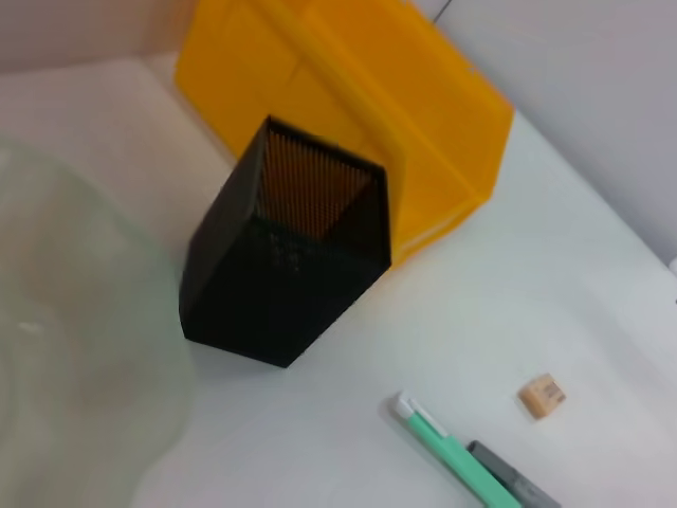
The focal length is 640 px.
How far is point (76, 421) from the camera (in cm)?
30.0
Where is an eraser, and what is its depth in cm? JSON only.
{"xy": [542, 393], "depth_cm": 47.7}
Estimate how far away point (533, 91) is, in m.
0.77
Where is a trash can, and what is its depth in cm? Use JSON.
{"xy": [349, 95], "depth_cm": 37.2}
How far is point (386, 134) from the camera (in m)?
0.36
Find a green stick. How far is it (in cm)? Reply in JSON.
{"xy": [444, 451], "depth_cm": 39.6}
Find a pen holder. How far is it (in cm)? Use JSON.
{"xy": [286, 265], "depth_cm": 31.0}
